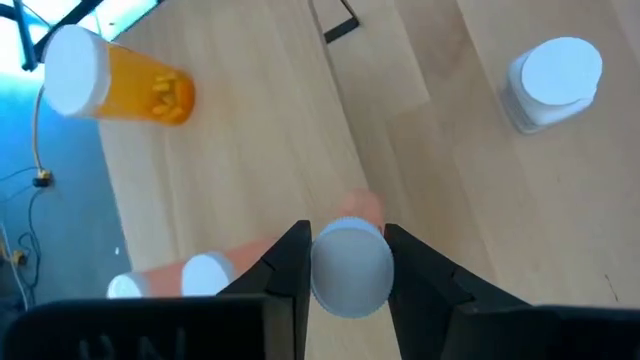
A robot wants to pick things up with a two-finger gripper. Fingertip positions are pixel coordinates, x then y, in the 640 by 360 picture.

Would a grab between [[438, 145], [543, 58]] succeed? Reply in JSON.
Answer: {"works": false, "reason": "finger_hits_object"}

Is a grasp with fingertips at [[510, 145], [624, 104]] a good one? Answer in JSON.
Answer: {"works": false, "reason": "slips"}

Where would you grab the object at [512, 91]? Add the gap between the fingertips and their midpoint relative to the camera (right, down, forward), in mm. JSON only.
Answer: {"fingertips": [[497, 57], [593, 122]], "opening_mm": 73, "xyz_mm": [147, -63, 213]}

